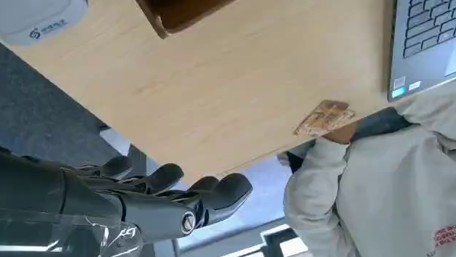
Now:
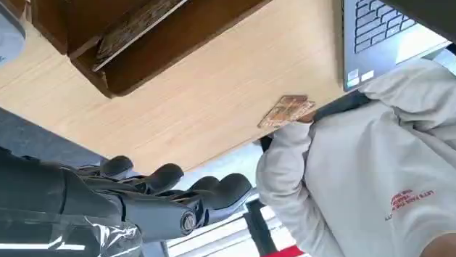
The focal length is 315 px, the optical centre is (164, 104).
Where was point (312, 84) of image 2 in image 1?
[355, 91]
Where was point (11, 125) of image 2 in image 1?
[39, 131]
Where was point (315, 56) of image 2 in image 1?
[361, 59]
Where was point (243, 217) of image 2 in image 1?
[261, 251]
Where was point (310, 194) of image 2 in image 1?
[341, 222]
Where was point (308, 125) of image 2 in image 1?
[344, 148]
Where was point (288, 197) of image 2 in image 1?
[318, 221]
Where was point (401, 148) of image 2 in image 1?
[446, 179]
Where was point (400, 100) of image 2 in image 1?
[444, 126]
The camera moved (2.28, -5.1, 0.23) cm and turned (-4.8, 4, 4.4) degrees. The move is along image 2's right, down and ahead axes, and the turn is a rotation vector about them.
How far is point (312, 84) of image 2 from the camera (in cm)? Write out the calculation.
Match in image 1: (355, 91)
Lens distortion: small
With the camera's turn undone = (355, 91) rotated by (4.8, -4, -4.4) degrees = (325, 52)
Disparity in y = 52 - 84 = -32 px
Pixels from centre = 52 - 104 = -52 px
Depth = (focal length * move down - pixels from centre * move ahead) / disparity = (315 * (-5.1) - (-52) * 0.23) / (-32) = (-1606.5 - (-11.96)) / (-32) = -1594.54 / (-32) = 49.8 cm
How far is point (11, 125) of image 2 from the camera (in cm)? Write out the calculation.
Match in image 1: (39, 131)
Lens distortion: small
With the camera's turn undone = (39, 131) rotated by (4.8, -4, -4.4) degrees = (15, 116)
Disparity in y = 116 - 125 = -9 px, too small to triangulate
Depth ~ 158.2 cm
